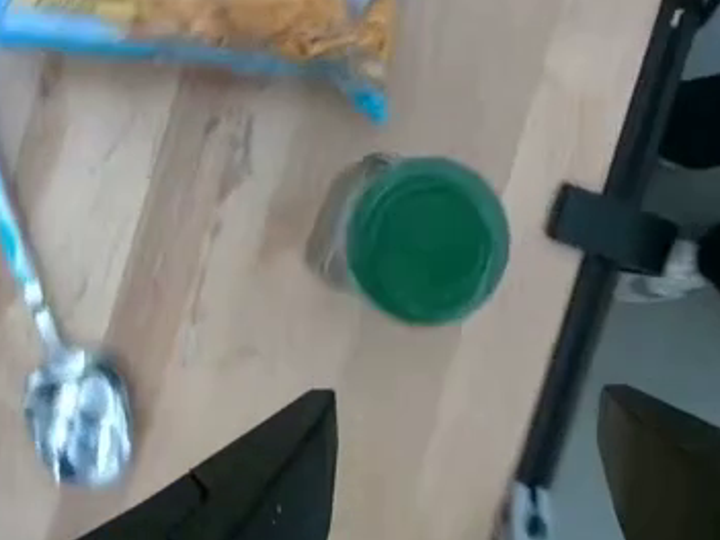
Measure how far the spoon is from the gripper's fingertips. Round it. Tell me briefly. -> Distance from the fingertips to the spoon: 7 inches.
